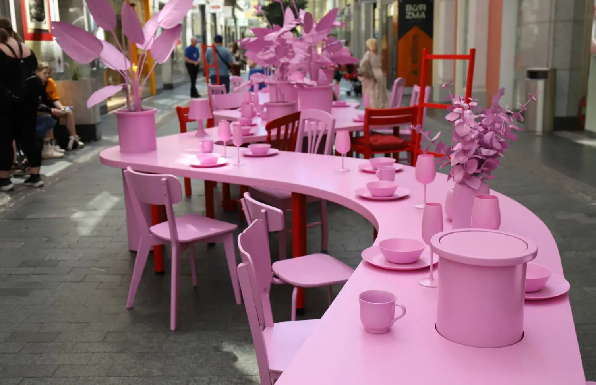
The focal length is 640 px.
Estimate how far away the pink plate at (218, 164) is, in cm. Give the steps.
Opposite edges: (191, 167), (227, 160)
Physical size ≈ 21.3 cm
Size in pixels = √((227 - 191)² + (167 - 160)²) = 37 px
Depth = focal length · physical size / size in pixels = 640 · 21.3 / 37 = 368.4 cm
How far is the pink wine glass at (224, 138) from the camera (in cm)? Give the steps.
Opposite edges: (224, 119), (224, 157)
Physical size ≈ 22.2 cm
Size in pixels = 157 - 119 = 38 px
Depth = focal length · physical size / size in pixels = 640 · 22.2 / 38 = 373.9 cm
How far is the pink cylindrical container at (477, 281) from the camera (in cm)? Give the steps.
Opposite edges: (483, 229), (483, 348)
Physical size ≈ 26.1 cm
Size in pixels = 348 - 229 = 119 px
Depth = focal length · physical size / size in pixels = 640 · 26.1 / 119 = 140.4 cm
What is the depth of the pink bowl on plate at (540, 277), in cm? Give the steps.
Opposite edges: (532, 262), (532, 292)
Physical size ≈ 8.0 cm
Size in pixels = 292 - 262 = 30 px
Depth = focal length · physical size / size in pixels = 640 · 8.0 / 30 = 170.7 cm
